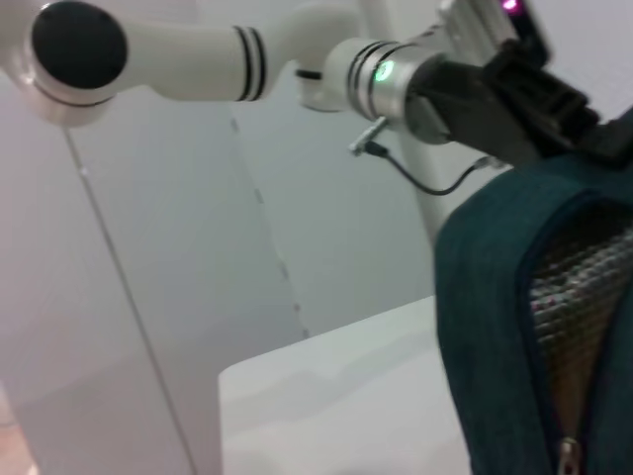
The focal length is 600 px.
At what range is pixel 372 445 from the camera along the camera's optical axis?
1.527ft

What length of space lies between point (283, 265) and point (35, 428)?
68.5cm

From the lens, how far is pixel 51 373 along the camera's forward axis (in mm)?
1385

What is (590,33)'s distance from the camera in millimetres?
688

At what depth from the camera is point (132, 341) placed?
1.391 metres

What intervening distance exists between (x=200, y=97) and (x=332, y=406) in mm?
293

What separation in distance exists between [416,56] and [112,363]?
4.010ft

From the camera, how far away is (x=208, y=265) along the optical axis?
4.586 ft

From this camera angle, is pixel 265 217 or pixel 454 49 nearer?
pixel 454 49

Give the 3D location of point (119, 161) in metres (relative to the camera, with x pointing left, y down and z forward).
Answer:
(0.453, -0.172, 1.337)

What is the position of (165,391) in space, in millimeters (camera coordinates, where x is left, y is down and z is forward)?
(372, 360, 1423)

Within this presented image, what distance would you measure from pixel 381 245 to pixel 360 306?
0.154 m

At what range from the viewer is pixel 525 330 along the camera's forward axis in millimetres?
214

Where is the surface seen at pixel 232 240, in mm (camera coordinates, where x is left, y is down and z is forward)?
(211, 4, 1395)

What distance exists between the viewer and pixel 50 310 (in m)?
1.370

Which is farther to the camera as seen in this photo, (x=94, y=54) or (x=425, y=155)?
(x=425, y=155)

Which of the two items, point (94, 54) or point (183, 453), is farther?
point (183, 453)

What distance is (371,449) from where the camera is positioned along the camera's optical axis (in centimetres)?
46.1

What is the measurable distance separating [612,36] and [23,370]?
133.7 cm

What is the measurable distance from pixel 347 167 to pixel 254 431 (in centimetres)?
86.1

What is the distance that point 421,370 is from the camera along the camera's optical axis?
565mm
